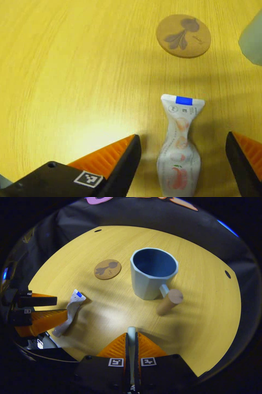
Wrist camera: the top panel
State how much farther from the camera the round yellow desktop seen at column 57, row 47 is than the crumpled white toothpaste tube seen at column 179, row 151.
[a] 4.1 centimeters
[b] 2.5 centimeters
[c] 6.9 centimeters
[d] 1.5 centimeters
c
how far is it pixel column 218, row 121 to the crumpled white toothpaste tube seen at column 179, row 151
[a] 7.0 centimeters
[b] 3.8 centimeters
a
Are the camera and pixel column 225, row 130 separated by more than 10 centimeters?
[a] No
[b] Yes
b
If I'm looking through this camera, how far away is pixel column 211, row 14?
[a] 44.6 centimeters
[b] 84.5 centimeters
[c] 23.6 centimeters
c
